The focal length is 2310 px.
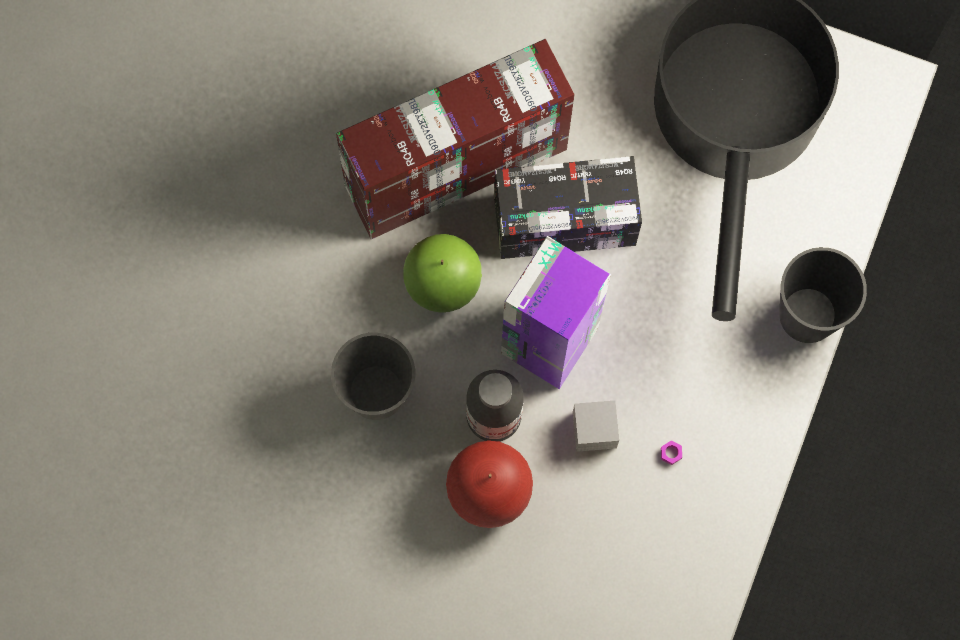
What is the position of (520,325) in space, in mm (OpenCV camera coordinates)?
(36, 5, 2058)

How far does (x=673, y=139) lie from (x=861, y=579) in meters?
0.844

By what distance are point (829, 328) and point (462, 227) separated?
37.2 cm

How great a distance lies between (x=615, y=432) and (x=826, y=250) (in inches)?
10.14

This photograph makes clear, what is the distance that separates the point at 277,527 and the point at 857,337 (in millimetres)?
1030

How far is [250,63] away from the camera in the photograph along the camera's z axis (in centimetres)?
227.6

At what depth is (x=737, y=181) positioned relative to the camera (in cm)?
214.4

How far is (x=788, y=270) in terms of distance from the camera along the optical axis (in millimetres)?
2128

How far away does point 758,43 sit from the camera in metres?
2.280

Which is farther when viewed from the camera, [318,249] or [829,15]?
[829,15]

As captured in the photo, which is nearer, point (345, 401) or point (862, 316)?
point (345, 401)

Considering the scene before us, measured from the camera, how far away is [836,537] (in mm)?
2865

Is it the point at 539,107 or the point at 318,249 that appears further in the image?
the point at 318,249

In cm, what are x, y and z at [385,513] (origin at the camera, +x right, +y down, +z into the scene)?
(-8.9, 18.2, 216.8)

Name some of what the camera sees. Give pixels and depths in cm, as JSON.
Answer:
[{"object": "cup", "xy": [820, 294], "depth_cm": 221.8}]

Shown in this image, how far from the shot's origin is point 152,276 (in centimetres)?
222.2

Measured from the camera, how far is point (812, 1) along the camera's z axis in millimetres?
2635

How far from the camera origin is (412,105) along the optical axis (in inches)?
82.49
